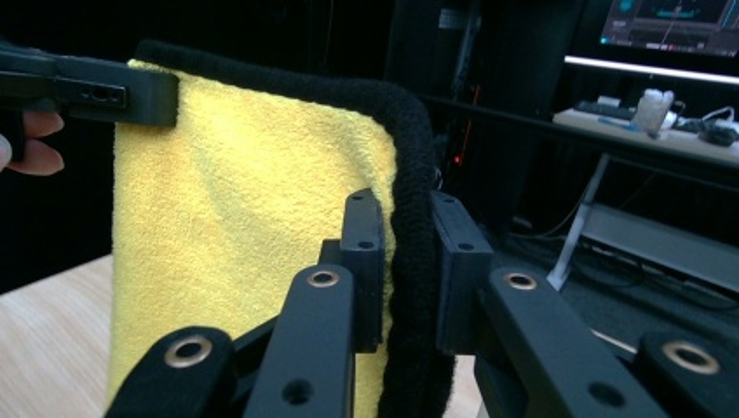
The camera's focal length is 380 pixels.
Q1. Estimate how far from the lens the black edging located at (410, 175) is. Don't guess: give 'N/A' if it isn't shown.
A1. 9 cm

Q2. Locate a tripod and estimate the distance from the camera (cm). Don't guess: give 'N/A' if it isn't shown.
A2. N/A

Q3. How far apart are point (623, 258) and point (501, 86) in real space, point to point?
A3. 102 cm

